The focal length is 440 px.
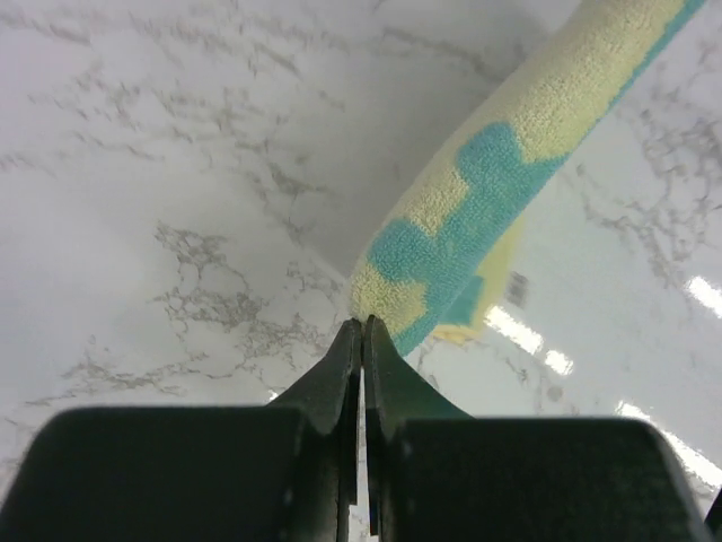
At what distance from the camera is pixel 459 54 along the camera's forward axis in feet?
1.154

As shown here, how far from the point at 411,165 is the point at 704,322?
0.926ft

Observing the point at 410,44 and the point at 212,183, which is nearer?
the point at 212,183

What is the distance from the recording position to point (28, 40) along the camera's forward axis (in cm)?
30.4

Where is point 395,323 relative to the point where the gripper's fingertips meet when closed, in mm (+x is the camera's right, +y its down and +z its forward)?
(11, -1, 3)

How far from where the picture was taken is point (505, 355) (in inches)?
13.43

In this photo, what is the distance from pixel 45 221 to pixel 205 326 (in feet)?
0.423

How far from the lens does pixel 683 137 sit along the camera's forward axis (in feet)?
1.241

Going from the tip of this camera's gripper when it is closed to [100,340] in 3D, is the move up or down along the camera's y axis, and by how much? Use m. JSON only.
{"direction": "down", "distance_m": 0.027}

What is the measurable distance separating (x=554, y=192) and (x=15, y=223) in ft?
1.295

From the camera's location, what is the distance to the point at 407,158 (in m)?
0.339

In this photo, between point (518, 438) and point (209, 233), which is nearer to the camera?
point (518, 438)

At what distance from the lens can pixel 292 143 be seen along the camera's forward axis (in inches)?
12.87

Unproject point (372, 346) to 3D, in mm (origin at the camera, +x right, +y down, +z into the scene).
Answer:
(1, 19, 112)

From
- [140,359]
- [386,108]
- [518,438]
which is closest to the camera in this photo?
[518,438]

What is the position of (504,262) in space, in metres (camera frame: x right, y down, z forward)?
(0.107, -0.008, 0.345)

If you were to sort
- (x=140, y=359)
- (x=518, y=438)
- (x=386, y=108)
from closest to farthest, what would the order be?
(x=518, y=438) → (x=140, y=359) → (x=386, y=108)

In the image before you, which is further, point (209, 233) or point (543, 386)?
point (543, 386)

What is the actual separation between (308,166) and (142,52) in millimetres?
143

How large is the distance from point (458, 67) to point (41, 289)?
0.346m

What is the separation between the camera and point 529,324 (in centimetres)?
34.6

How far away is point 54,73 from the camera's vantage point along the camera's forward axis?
305mm

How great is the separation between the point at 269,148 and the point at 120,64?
119mm

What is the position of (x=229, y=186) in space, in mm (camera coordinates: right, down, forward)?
(-99, -62, 318)

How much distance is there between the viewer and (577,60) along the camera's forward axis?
0.147 meters

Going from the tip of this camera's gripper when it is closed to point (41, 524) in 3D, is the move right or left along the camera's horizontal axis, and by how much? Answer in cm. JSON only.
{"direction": "left", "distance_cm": 2.0}

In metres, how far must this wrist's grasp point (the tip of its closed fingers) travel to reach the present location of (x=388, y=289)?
0.016
